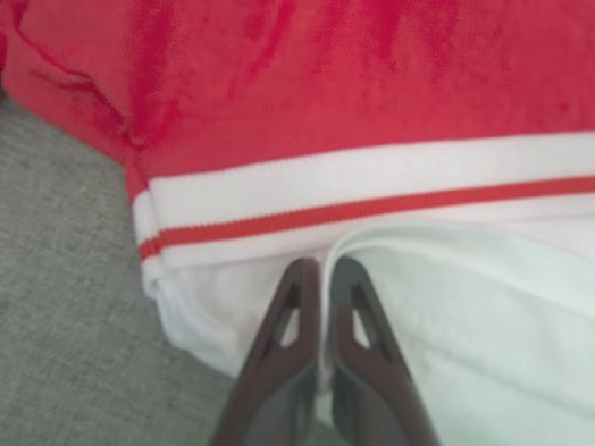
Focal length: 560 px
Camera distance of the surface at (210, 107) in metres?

0.108 m

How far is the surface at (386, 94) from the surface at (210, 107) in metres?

0.034 m

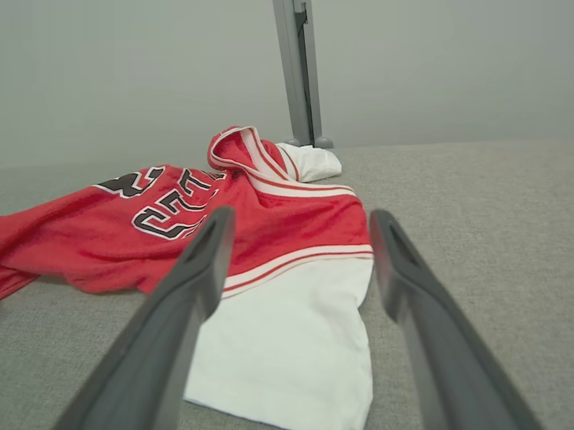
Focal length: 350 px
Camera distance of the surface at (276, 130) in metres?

0.735 m

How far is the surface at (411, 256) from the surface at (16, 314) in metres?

0.311 m

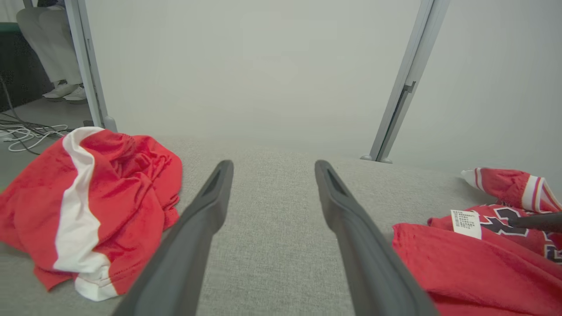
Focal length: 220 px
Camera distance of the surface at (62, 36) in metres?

1.175 m

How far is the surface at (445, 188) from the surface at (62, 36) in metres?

1.905 m

